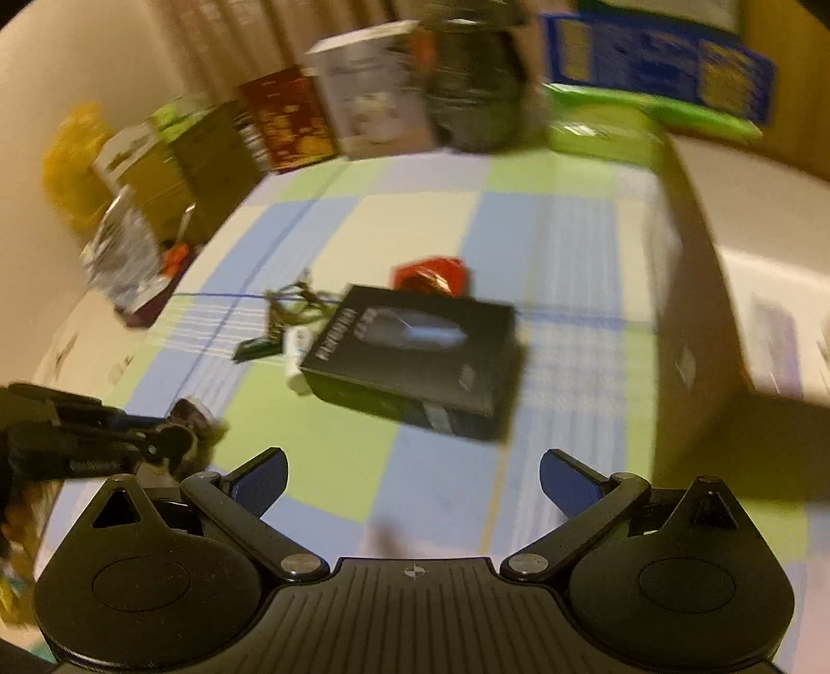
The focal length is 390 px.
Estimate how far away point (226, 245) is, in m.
0.448
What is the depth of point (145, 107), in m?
1.191
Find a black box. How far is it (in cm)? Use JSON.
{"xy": [430, 361], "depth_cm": 22.3}
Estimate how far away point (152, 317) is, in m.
0.869
